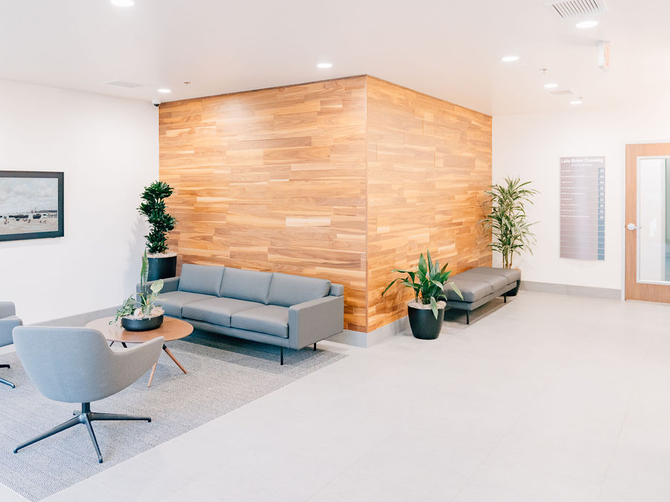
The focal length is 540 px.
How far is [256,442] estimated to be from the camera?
358 centimetres

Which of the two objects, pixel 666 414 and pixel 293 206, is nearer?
pixel 666 414

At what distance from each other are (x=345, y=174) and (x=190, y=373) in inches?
101

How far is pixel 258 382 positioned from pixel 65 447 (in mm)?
1652

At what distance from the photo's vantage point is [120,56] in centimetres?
488

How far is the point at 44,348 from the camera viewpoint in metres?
3.28

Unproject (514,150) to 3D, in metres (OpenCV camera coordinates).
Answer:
(2.93, -1.65, 8.88)

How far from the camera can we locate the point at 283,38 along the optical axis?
4.34 meters

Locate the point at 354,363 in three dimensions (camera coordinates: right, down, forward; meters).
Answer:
(0.18, 1.09, 5.25)

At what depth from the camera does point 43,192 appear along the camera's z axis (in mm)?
6283

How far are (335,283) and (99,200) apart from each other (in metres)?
3.33

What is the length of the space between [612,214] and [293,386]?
6026mm

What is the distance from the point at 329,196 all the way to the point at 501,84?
2396mm

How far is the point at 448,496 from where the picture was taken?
2926 mm

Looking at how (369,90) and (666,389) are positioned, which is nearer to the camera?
(666,389)

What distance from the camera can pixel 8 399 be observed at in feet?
14.1

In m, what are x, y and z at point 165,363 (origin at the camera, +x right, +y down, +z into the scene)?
(-1.65, 1.10, 5.26)

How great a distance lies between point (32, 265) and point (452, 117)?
224 inches

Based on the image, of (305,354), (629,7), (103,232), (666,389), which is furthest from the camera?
(103,232)

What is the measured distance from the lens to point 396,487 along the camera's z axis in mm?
3015

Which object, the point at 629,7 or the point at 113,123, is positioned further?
the point at 113,123

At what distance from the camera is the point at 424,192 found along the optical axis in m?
6.85

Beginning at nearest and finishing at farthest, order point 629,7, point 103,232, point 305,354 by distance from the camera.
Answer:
point 629,7 < point 305,354 < point 103,232
